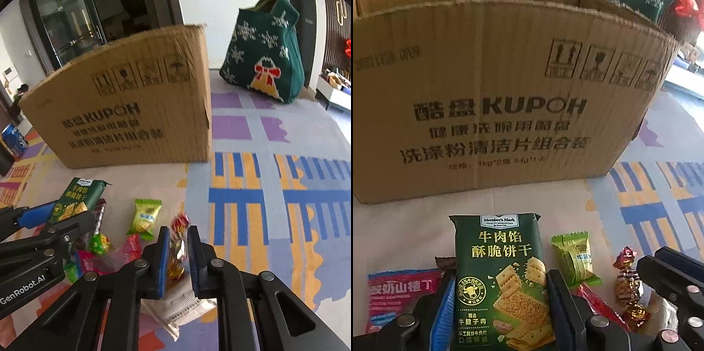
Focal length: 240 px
Which is nearer in depth, the green cracker packet located at column 503, row 293 or the cardboard box located at column 481, row 95?
A: the green cracker packet
B: the cardboard box

A: the green cracker packet

which one closer to camera, the spot at pixel column 453, row 44 or the spot at pixel column 686, row 182?
A: the spot at pixel column 453, row 44
B: the spot at pixel column 686, row 182

A: the spot at pixel column 453, row 44

What distance is the spot at pixel column 622, row 316 from the camera at?
A: 12 inches
B: 6 inches

B: 6 inches

Estimate how far from the lens the spot at pixel column 384, row 220 is.
A: 7 inches
B: 10 inches
C: 5 inches

A: 7 inches

For the log: distance between the spot at pixel column 384, row 220 and the green cracker packet located at column 503, row 293?
A: 5 inches
B: 2 inches
C: 8 inches
D: 3 inches

A: 5 inches

